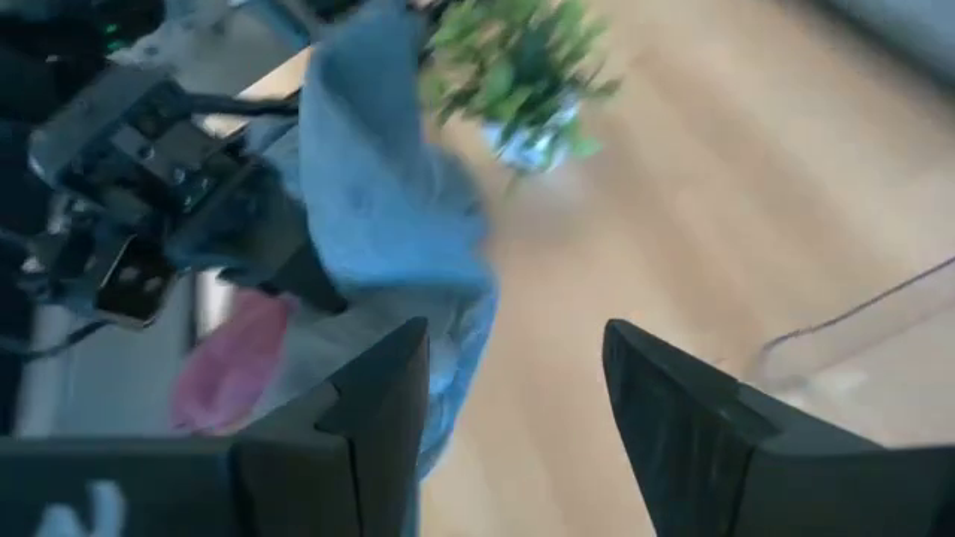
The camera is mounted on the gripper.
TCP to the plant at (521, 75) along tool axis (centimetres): 32.8
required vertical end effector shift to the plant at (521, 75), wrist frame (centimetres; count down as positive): -6.4
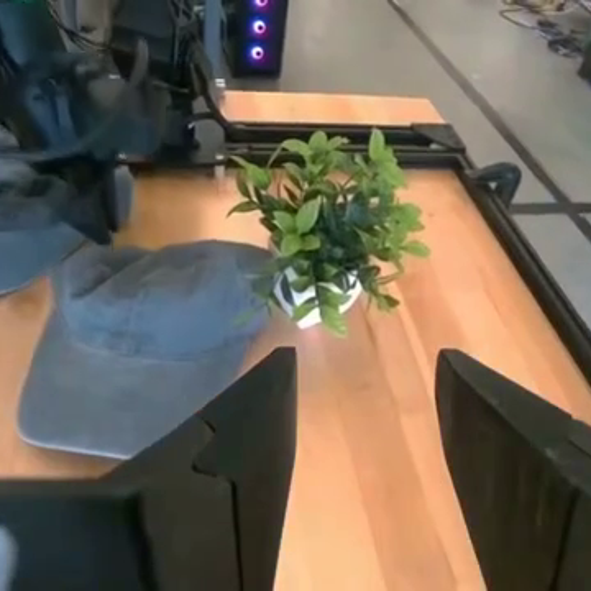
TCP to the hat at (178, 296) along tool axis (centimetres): 28.9
